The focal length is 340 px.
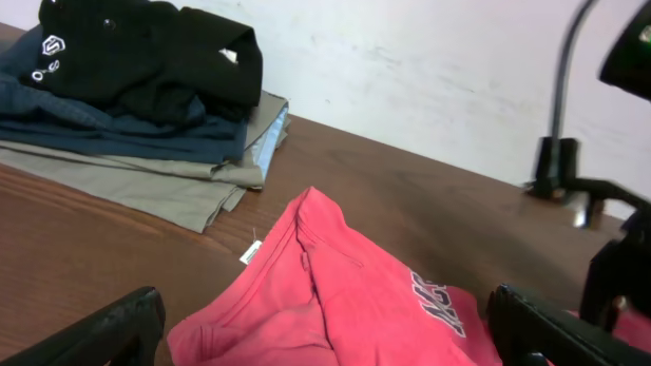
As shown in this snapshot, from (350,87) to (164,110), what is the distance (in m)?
0.318

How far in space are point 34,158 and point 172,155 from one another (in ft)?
0.404

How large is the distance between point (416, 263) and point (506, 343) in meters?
0.306

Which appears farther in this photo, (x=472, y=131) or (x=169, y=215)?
(x=472, y=131)

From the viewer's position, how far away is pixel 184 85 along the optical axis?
0.360m

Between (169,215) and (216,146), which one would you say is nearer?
(169,215)

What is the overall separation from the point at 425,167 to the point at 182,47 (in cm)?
41.8

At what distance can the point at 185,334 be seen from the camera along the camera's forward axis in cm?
23.6

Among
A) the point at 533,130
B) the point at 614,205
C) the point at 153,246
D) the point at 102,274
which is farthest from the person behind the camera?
the point at 614,205

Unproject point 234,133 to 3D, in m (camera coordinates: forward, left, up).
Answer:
(0.401, 0.106, 0.058)

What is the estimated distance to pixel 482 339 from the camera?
30.3cm

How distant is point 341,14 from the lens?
0.517 metres

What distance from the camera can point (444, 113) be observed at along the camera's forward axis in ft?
1.935

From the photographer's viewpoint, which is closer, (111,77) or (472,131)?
(111,77)

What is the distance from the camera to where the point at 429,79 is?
0.561 m

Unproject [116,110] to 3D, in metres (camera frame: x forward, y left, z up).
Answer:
(0.340, 0.209, 0.073)

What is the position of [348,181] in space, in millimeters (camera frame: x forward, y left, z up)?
(477, -32, 2)

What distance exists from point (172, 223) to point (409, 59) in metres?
0.429

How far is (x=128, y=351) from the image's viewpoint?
81 mm

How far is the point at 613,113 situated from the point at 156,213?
71.5cm

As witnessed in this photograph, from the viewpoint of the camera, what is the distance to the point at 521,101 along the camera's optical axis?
573 mm

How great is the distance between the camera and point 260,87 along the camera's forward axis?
443mm

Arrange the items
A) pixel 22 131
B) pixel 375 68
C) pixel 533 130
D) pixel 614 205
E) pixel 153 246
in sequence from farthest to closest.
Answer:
pixel 614 205 > pixel 533 130 > pixel 375 68 > pixel 22 131 > pixel 153 246
